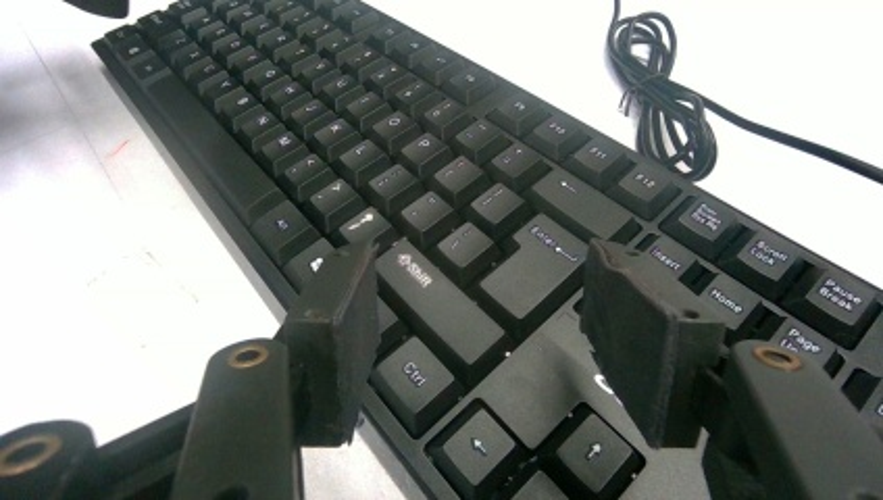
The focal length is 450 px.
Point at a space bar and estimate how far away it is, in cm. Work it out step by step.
Pixel: (246, 188)
Edges: (193, 159), (226, 133)
Apparent span = √((226 − 193)² + (159 − 133)²) = 42 px
Actual span ≈ 1.7 cm
Distance = focal length × actual span ÷ apparent span = 450 × 1.7 ÷ 42 = 18.2 cm
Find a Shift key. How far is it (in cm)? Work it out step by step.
Pixel: (459, 330)
Edges: (383, 256), (492, 365)
Apparent span = √((492 − 383)² + (365 − 256)²) = 154 px
Actual span ≈ 4.7 cm
Distance = focal length × actual span ÷ apparent span = 450 × 4.7 ÷ 154 = 13.7 cm
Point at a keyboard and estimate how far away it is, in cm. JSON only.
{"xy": [344, 136], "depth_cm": 17.7}
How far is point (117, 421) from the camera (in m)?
0.14
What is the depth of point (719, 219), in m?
0.14
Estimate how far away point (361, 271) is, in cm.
8.5
